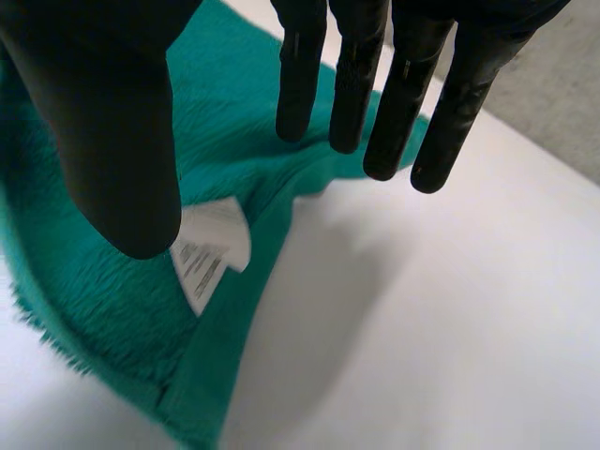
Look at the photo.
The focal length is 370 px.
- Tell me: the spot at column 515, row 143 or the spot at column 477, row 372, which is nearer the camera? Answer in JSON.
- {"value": "spot at column 477, row 372"}
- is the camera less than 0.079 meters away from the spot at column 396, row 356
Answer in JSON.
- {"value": false}
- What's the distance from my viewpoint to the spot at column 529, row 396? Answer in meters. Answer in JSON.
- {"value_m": 0.18}
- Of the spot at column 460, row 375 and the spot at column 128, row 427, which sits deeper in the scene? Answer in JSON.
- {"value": "spot at column 460, row 375"}
